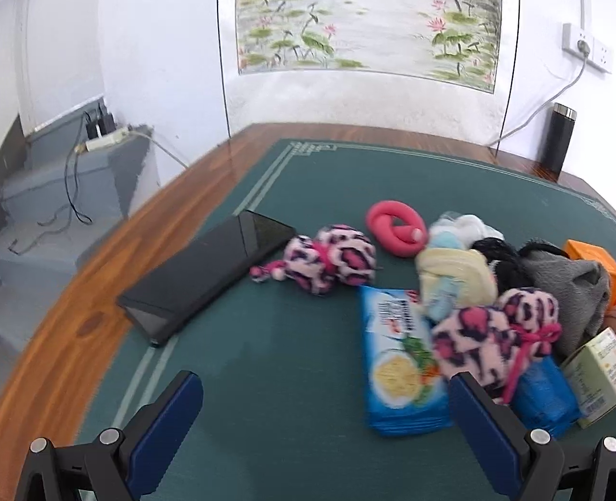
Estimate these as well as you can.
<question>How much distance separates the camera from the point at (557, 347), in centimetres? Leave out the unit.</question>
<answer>15.8</answer>
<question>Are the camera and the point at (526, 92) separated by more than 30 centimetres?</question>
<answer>Yes</answer>
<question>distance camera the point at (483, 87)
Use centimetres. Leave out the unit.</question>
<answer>56.1</answer>
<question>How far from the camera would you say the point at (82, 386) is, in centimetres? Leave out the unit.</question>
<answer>15.7</answer>
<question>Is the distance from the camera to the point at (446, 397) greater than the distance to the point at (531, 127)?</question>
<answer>No</answer>
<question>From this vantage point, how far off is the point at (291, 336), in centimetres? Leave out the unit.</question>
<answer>19.5</answer>
